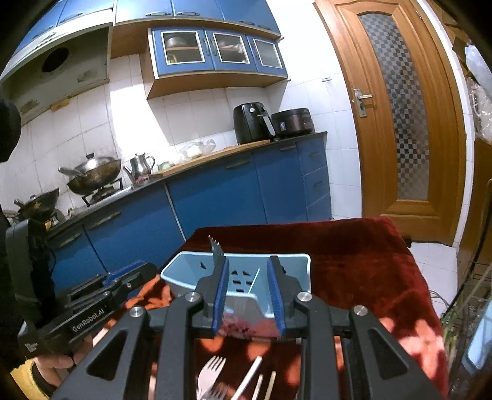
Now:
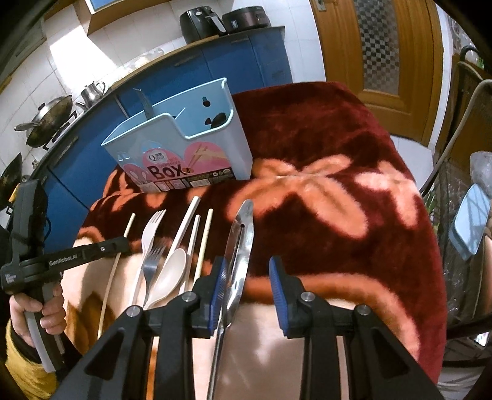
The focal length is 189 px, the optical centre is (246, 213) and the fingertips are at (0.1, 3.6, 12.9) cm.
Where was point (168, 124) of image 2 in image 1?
[252, 304]
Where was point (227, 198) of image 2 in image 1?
[289, 362]
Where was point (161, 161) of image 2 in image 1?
[229, 320]
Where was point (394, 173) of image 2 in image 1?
[427, 333]
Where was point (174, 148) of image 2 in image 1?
[249, 319]
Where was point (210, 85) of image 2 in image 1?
[291, 259]
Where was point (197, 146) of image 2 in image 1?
[272, 321]
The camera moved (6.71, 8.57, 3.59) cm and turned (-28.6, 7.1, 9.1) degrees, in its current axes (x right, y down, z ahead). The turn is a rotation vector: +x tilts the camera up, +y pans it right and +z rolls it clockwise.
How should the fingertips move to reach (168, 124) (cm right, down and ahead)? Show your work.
Same point in image 1: (252, 304)
Lens distortion: too large to triangulate
Depth by eye: about 16.4 cm
Right of the camera: about -7.9 cm
Down from the camera: about -9.0 cm
Offset = (right, down, depth) - fingertips = (-7.9, -9.0, 16.4) - (0.1, 3.6, 12.9) = (-8.0, -12.6, 3.5) cm
Is that point where the fingertips would close? no
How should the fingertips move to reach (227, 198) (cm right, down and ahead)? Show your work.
Same point in image 1: (289, 362)
Lens distortion: too large to triangulate
Depth by eye: about 21.0 cm
Right of the camera = (x - centre x) * depth / focal length = (227 - 246) * 21.0 / 189 = -2.1 cm
Down from the camera = (y - centre y) * depth / focal length = (198 - 213) * 21.0 / 189 = -1.7 cm
Offset = (right, down, depth) - fingertips = (-2.1, -1.7, 21.0) - (0.1, 3.6, 12.9) = (-2.2, -5.3, 8.1) cm
Is that point where the fingertips would close? no
